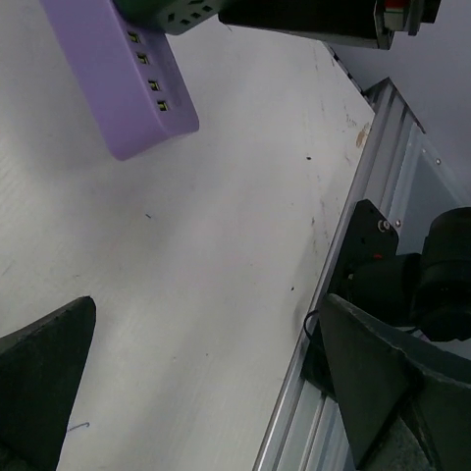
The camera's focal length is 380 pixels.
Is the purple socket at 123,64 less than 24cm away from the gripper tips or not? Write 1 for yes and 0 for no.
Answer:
1
